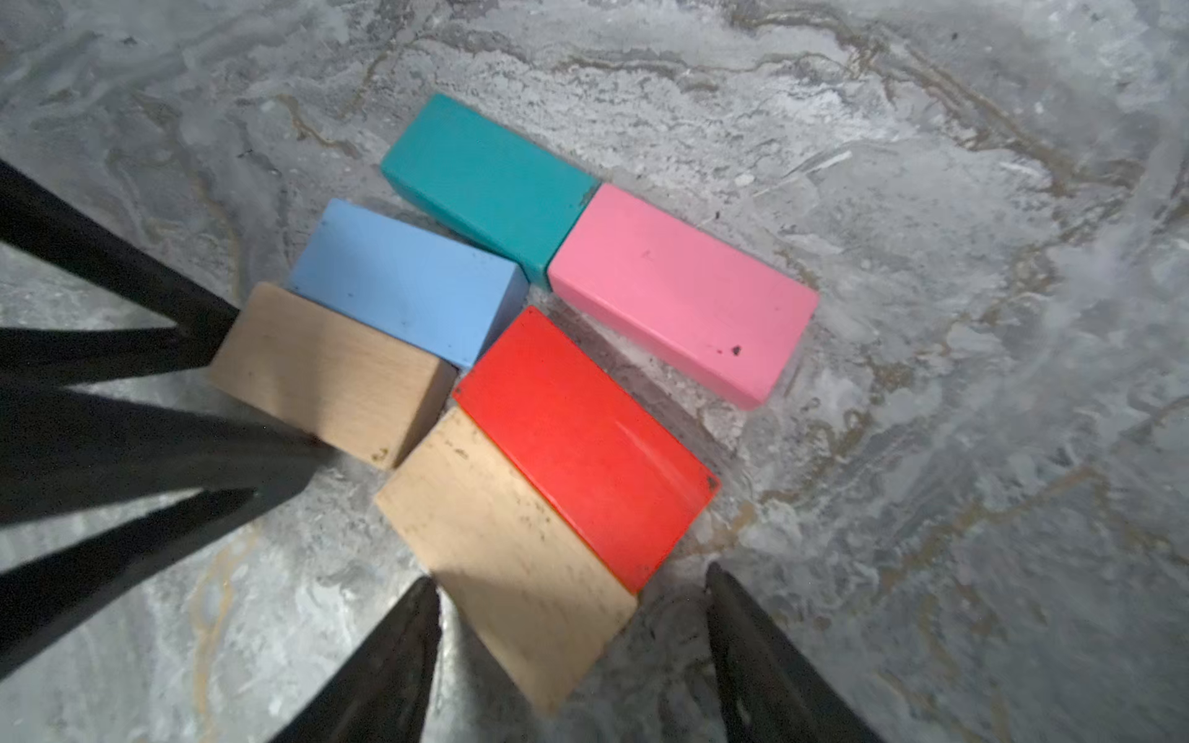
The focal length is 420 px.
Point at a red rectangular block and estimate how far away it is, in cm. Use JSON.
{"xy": [584, 444], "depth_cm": 9.3}
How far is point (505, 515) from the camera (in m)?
0.091
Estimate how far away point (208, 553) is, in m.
0.109
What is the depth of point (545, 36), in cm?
13.7
